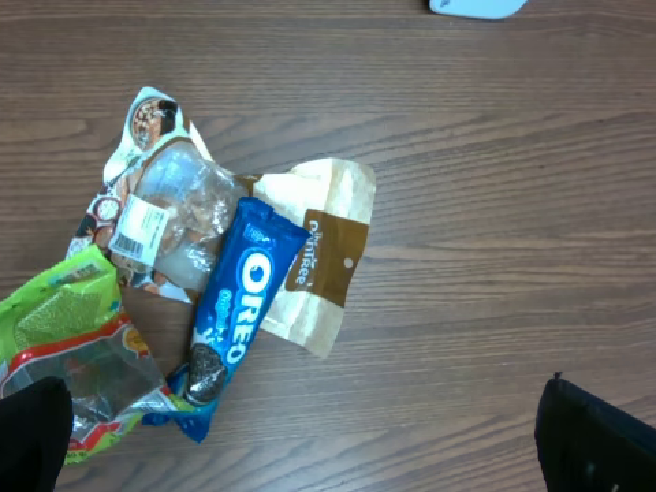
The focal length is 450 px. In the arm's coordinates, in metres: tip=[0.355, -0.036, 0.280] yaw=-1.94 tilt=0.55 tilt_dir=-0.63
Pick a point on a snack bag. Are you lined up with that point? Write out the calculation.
Snack bag: pixel (58, 332)
Going straight down, the gripper lands at: (246, 315)
Offset right in the image: about -0.131 m
Offset up in the image: about -0.012 m
Image right, in the arm's axes = (cos(yaw), sin(yaw)) = (cos(-1.94), sin(-1.94)) = (-0.361, -0.933)
Image up, in the arm's axes = (-sin(yaw), cos(yaw)) = (0.933, -0.361)
Move = offset right * image right + offset up * image up = -0.131 * (-0.361, -0.933) + (-0.012) * (0.933, -0.361) = (0.036, 0.127) m
New position = tip + move = (0.355, -0.036) + (0.036, 0.127) = (0.391, 0.091) m
Length of the move = sqrt(0.036^2 + 0.127^2) = 0.132 m
Lined up (within 0.02 m)? 0.132 >= 0.02, so no
